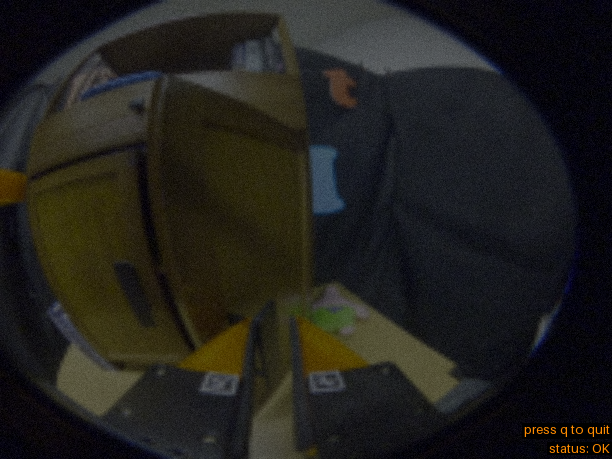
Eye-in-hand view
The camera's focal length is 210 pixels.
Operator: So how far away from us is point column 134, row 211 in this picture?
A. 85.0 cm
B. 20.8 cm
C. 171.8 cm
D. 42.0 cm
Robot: B. 20.8 cm
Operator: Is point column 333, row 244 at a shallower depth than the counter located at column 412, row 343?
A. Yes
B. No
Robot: B. No
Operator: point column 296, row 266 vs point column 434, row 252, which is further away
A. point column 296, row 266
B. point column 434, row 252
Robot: B. point column 434, row 252
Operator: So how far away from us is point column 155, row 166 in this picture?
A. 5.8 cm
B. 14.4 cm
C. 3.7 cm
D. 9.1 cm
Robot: D. 9.1 cm
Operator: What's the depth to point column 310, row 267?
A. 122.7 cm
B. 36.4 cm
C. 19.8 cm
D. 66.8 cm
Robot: B. 36.4 cm
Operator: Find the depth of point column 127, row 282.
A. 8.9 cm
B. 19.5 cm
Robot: B. 19.5 cm
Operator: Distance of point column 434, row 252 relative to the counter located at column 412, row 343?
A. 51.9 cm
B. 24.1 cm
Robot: A. 51.9 cm
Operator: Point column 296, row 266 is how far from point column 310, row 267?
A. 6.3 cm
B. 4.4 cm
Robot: B. 4.4 cm
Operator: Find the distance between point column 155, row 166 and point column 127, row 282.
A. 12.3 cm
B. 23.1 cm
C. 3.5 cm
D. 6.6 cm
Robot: B. 23.1 cm
